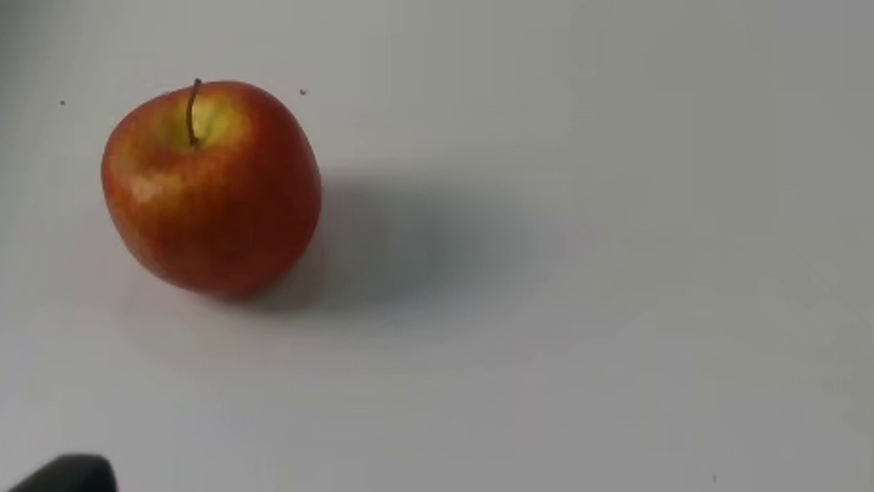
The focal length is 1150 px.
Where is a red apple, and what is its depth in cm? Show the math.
Location: (213, 190)
Opposite edges: (167, 94), (265, 289)
Size in pixels = √((265 - 167)² + (289 - 94)²) = 218 px
True size ≈ 8.4 cm
Distance from the camera = focal length × true size / size in pixels = 1150 × 8.4 / 218 = 44.3 cm
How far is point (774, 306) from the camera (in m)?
0.46
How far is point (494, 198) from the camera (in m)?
0.50
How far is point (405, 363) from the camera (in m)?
0.45
